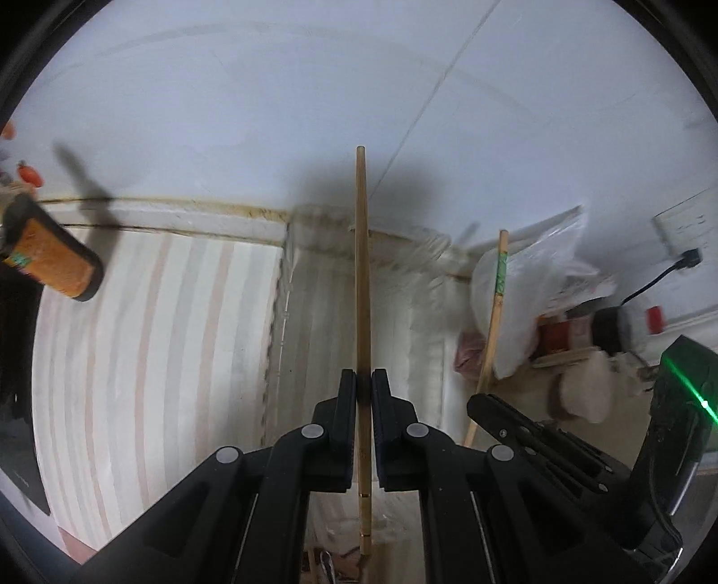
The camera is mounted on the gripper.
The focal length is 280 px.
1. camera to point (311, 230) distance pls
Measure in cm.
The depth is 27.2 cm.
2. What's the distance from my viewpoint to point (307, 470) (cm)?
Roughly 6.7 cm.
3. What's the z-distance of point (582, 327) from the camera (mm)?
Looks like 263 mm.
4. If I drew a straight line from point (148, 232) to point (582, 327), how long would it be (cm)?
Looks like 54.8 cm.
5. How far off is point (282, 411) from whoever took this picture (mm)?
About 258 mm.
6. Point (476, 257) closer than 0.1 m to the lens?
no
